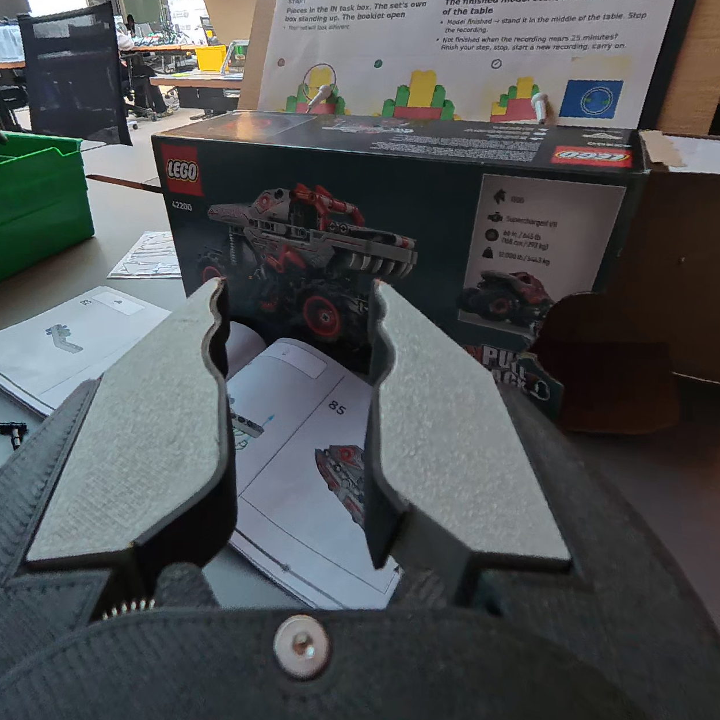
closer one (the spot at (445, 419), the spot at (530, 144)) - The spot at (445, 419).
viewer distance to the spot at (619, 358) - 311 millimeters.
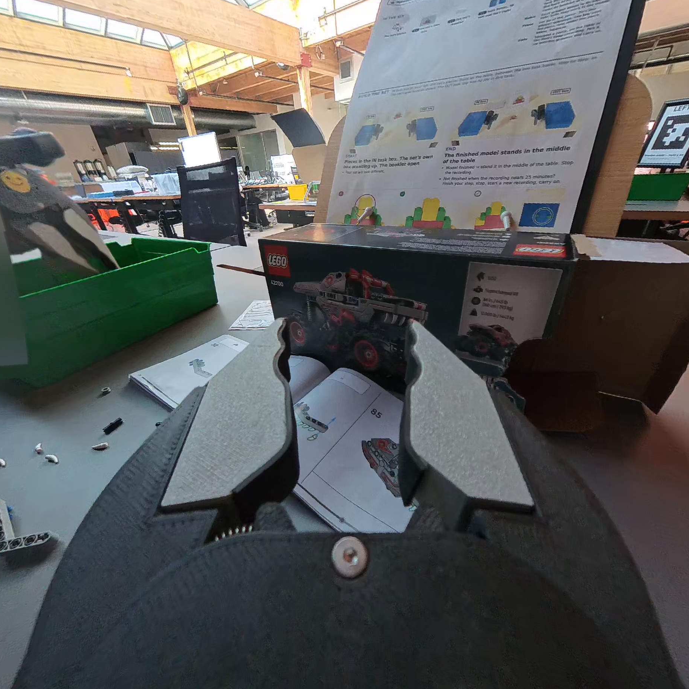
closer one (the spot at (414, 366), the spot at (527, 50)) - The spot at (414, 366).
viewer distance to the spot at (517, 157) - 312 millimeters.
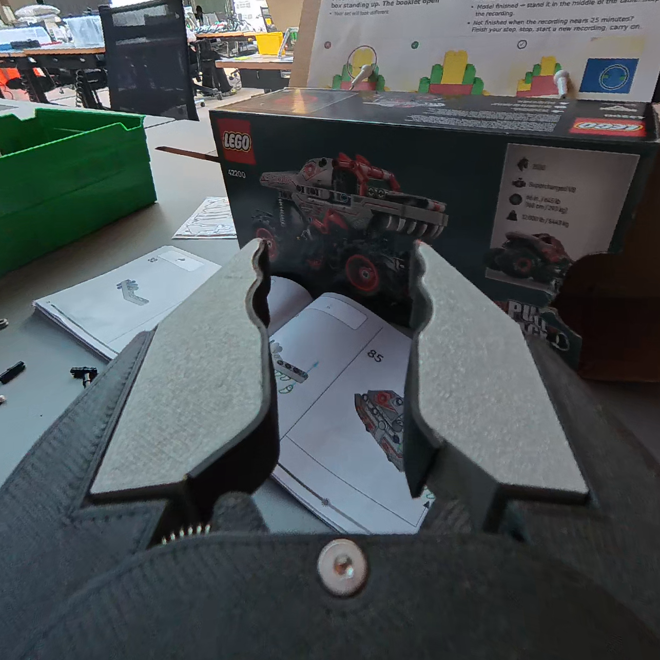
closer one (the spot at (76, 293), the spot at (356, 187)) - The spot at (356, 187).
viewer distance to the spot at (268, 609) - 50 millimeters.
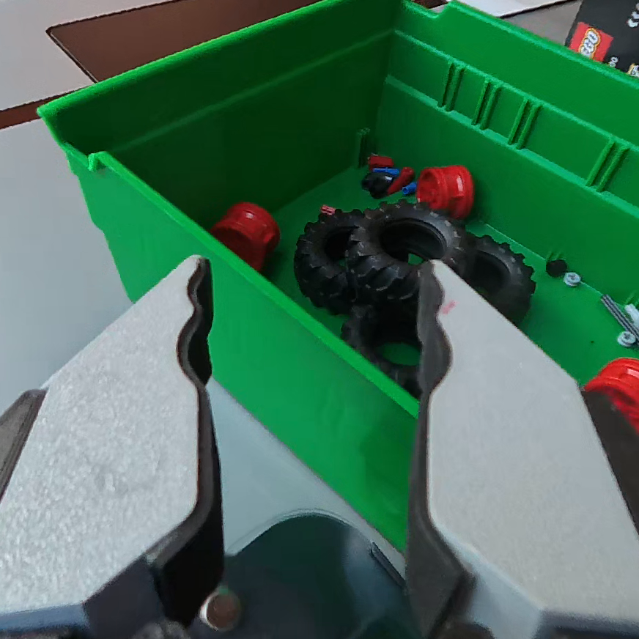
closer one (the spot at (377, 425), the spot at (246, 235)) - The spot at (377, 425).
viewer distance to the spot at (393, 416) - 151 millimeters.
